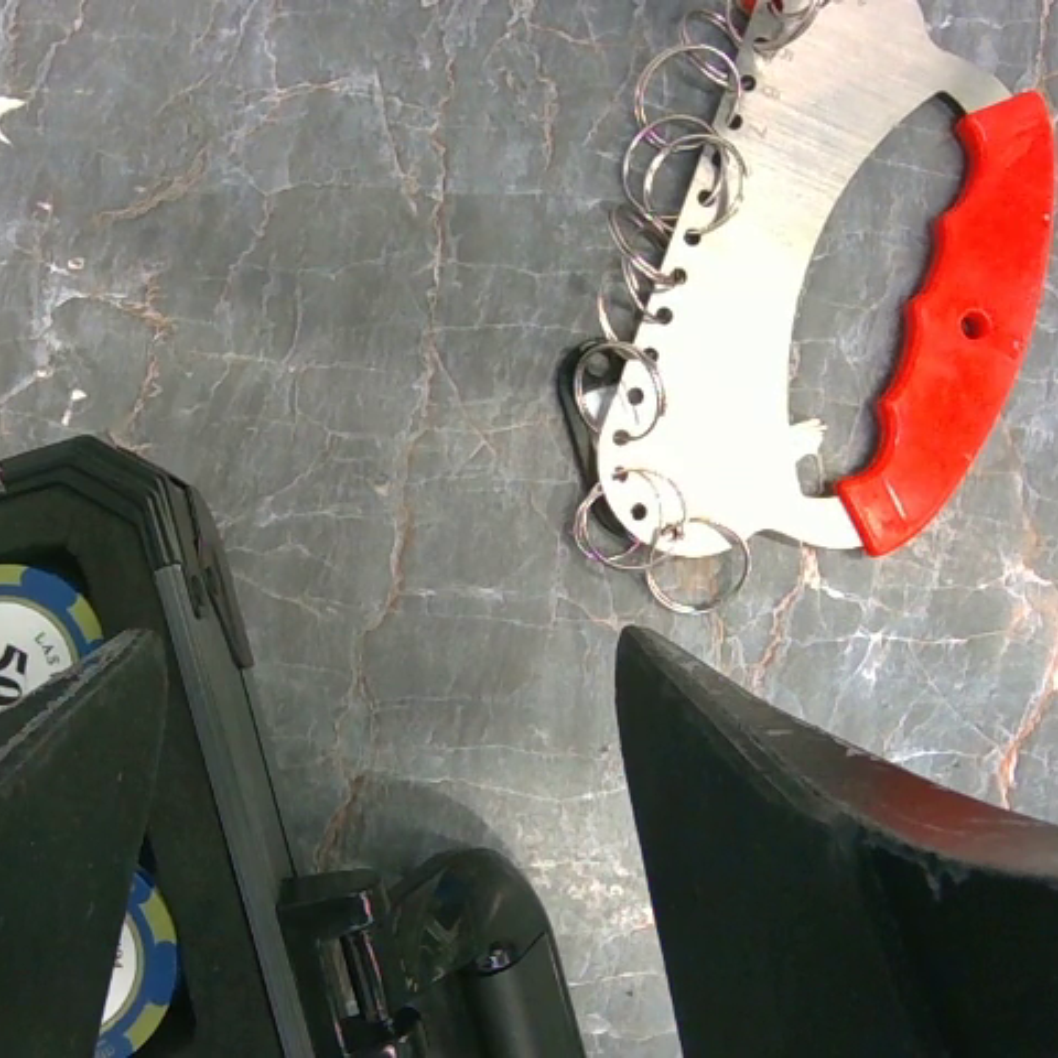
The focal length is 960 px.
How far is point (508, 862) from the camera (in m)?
0.21
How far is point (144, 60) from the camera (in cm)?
22.7
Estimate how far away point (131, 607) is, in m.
0.17
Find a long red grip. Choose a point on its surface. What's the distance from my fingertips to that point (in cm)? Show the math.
Where the fingertips would meet: at (385, 651), depth ≈ 14.9 cm
Long red grip: at (970, 314), depth ≈ 22.3 cm
Forward = object depth - fingertip depth = 22.3 - 14.9 = 7.4 cm
Right of the fingertips ≈ 13.7 cm
Down from the fingertips ≈ -7.0 cm
Straight-line distance = √(forward² + right² + down²) = √(7.4² + 13.7² + (-7.0)²) = 17.1 cm
